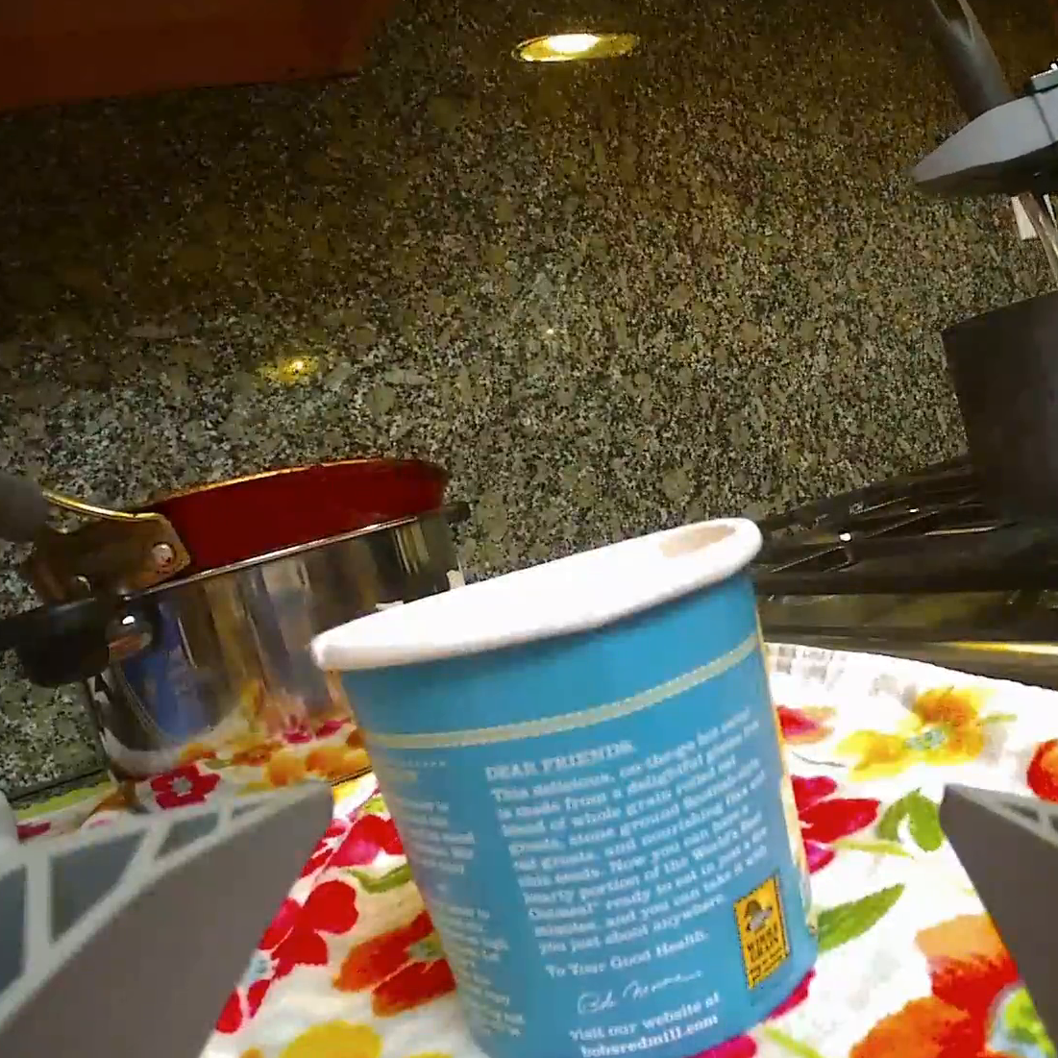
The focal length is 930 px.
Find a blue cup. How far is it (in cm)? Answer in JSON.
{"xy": [569, 725], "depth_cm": 14.2}
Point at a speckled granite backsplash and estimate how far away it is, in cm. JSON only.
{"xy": [646, 287], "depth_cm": 81.2}
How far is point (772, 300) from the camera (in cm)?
87.6
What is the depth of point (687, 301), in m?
0.83
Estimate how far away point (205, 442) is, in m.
0.64
